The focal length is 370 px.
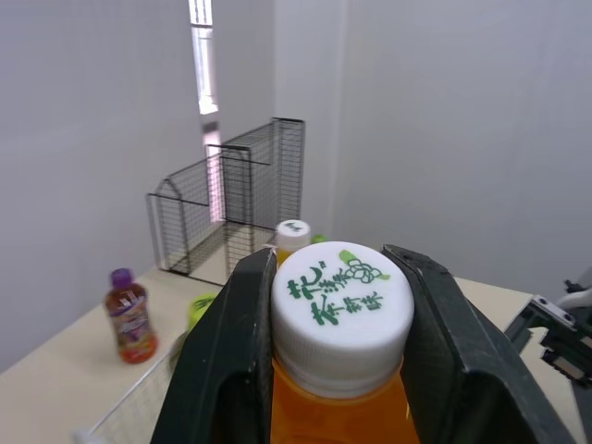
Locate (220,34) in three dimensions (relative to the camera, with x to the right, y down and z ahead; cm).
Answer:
(-19.6, -46.0, 89.1)

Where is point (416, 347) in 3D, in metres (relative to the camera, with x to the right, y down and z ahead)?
(0.023, 0.025, 0.072)

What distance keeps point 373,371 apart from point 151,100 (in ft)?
2.771

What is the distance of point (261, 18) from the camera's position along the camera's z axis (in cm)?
86.9

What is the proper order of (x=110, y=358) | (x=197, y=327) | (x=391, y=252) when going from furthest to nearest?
1. (x=110, y=358)
2. (x=391, y=252)
3. (x=197, y=327)

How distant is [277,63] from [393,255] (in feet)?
3.126

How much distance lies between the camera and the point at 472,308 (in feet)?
0.223

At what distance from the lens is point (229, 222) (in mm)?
948

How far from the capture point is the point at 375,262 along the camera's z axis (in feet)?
0.276

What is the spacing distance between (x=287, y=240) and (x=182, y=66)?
2.285ft

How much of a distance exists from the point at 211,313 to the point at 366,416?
0.045 metres

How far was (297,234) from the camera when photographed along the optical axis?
32.1 centimetres

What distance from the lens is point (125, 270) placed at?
1.746ft

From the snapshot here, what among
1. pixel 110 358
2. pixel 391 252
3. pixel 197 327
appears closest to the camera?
pixel 197 327

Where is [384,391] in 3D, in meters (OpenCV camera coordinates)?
(0.018, 0.037, 0.079)

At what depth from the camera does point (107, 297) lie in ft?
1.703

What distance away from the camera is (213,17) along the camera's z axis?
87.3cm

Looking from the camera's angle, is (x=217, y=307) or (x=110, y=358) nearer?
(x=217, y=307)

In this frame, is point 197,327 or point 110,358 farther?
point 110,358

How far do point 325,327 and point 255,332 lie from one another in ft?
0.049

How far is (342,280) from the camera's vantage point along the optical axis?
0.079 metres

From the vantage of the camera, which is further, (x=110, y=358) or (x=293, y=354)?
(x=110, y=358)

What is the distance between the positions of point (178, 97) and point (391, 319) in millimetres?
895
